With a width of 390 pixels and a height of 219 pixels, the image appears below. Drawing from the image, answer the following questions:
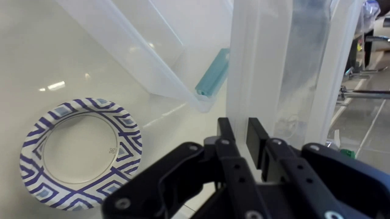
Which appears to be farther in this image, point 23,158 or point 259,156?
point 23,158

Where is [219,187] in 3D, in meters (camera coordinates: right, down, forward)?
(0.011, 0.035, 0.102)

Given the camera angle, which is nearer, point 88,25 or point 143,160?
point 88,25

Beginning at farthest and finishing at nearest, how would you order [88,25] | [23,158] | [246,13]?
1. [88,25]
2. [23,158]
3. [246,13]

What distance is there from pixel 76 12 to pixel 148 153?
0.246m

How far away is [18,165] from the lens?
28.2 cm

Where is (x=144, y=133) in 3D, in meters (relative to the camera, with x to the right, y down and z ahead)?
(-0.092, 0.041, 0.396)

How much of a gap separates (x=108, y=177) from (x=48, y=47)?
20.1 cm

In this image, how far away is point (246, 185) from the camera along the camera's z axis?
0.280 ft

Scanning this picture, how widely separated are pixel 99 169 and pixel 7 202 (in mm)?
111

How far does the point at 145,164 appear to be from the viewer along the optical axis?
0.402 m

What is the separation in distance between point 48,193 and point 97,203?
62 mm

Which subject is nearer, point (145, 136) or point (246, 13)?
point (246, 13)

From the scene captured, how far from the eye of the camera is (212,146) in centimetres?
13.1

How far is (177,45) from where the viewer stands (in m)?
0.425

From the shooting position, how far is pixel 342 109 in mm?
806

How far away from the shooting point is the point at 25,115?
282mm

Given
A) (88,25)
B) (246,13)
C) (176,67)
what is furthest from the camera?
(176,67)

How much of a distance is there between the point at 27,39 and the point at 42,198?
19.5 cm

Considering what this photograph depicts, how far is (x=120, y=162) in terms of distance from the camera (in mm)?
354

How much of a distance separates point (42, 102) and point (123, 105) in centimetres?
11.1

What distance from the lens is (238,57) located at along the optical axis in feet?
0.495

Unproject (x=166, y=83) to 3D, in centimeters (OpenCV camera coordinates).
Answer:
(-4.2, -3.7, 30.3)
